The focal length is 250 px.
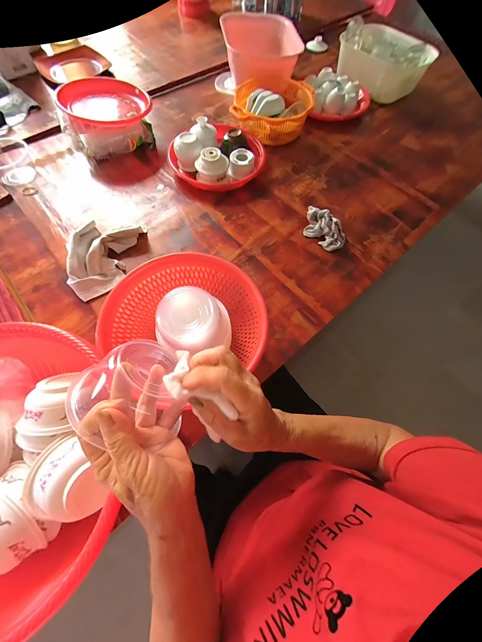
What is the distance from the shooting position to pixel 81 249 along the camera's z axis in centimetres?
49.9

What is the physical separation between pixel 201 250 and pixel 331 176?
1.359 feet

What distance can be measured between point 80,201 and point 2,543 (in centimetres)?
64.8

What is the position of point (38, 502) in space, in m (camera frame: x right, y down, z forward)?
(-0.230, 0.207, 0.279)

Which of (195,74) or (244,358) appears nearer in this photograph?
(244,358)

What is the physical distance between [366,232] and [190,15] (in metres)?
1.22

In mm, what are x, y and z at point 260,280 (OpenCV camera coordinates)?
(41, -88, 527)

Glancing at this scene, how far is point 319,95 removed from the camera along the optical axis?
0.75m

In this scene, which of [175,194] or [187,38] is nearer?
[175,194]

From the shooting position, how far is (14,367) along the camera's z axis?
0.37 metres

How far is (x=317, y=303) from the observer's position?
1.687 feet

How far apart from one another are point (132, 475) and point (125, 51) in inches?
55.16

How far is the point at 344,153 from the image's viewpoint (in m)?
0.71

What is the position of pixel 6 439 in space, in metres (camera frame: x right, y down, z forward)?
(-0.325, 0.165, 0.341)

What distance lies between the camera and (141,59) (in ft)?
2.92

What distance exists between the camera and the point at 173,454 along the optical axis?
0.796ft

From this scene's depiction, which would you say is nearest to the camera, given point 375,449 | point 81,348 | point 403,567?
point 403,567

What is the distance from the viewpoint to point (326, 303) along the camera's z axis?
521 millimetres

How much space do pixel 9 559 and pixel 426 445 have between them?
0.49m

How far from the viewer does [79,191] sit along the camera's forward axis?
2.034 feet

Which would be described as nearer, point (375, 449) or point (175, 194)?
point (375, 449)

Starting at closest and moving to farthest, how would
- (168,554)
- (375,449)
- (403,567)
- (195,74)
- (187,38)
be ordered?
(403,567) → (168,554) → (375,449) → (195,74) → (187,38)

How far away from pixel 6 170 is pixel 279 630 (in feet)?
3.22
